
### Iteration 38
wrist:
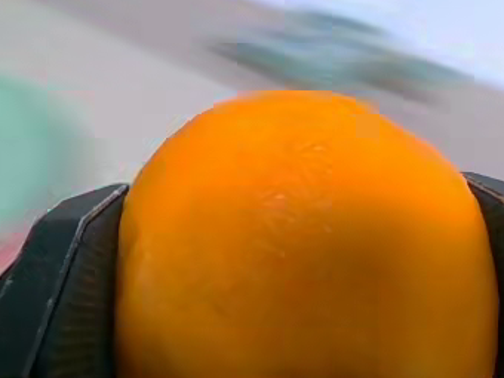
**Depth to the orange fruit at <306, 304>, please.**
71 millimeters


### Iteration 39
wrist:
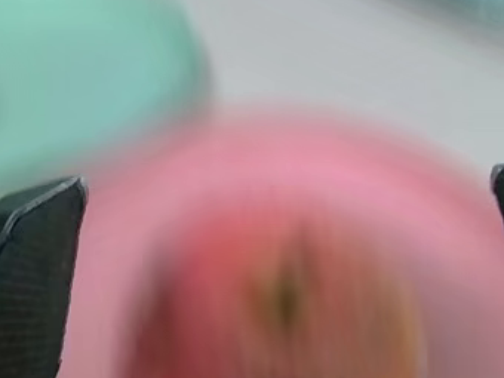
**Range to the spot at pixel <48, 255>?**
83 millimeters

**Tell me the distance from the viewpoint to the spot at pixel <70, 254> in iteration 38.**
71 millimeters

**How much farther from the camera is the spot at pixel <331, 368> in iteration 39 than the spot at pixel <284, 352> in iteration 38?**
110 millimeters

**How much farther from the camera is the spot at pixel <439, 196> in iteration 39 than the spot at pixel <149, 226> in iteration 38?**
165 millimeters

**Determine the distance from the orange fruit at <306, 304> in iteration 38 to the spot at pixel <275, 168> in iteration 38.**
18 millimeters

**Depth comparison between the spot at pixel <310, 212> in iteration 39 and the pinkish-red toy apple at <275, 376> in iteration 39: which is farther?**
the spot at pixel <310, 212> in iteration 39

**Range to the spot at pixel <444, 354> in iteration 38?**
74 millimeters

